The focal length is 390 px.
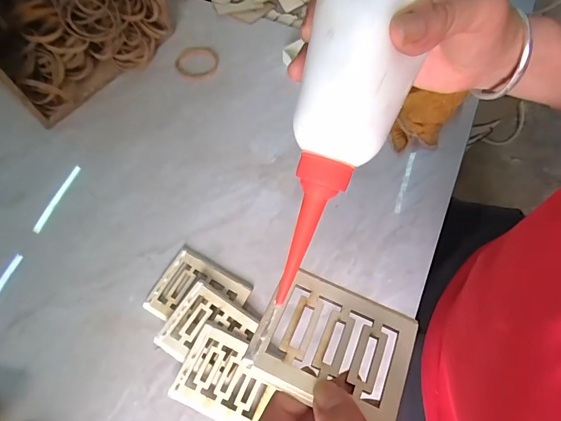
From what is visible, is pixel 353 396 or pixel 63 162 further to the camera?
pixel 63 162

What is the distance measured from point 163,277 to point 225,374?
108 mm

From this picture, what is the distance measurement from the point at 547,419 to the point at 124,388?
0.307 metres

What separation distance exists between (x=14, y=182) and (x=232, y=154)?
238mm

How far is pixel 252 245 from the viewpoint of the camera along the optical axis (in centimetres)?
38.3

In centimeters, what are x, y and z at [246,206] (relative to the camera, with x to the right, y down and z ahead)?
(-3.6, -0.5, 40.2)

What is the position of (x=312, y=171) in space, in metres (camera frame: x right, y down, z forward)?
(0.017, -0.020, 0.200)

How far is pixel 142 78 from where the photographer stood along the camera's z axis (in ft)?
1.559

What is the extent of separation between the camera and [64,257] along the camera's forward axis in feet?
1.234

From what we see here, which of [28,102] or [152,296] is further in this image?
[28,102]

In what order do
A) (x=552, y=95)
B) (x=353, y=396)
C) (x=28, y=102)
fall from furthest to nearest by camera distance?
(x=28, y=102)
(x=552, y=95)
(x=353, y=396)

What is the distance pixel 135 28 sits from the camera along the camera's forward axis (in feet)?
1.548

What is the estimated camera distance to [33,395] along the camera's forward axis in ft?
1.086

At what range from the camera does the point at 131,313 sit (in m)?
0.361

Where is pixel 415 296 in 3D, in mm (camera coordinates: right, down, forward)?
(127, 81, 363)

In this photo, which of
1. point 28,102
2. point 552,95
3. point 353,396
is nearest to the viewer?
point 353,396

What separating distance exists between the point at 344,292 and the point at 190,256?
198 millimetres

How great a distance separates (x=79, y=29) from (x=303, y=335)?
17.08 inches

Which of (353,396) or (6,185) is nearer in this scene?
(353,396)

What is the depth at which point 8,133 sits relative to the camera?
45.4cm

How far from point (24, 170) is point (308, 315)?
380 millimetres

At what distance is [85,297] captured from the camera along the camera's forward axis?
367 millimetres

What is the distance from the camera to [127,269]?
37.6 cm
